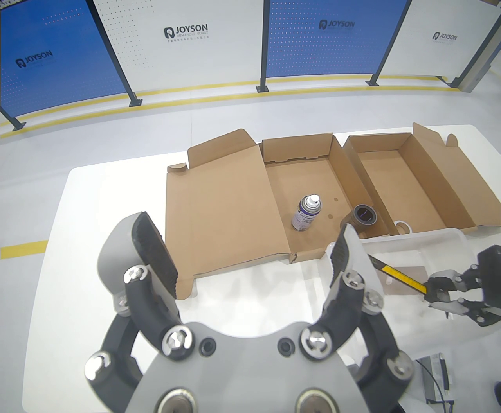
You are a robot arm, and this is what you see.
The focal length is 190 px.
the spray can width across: 38 mm
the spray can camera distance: 382 mm
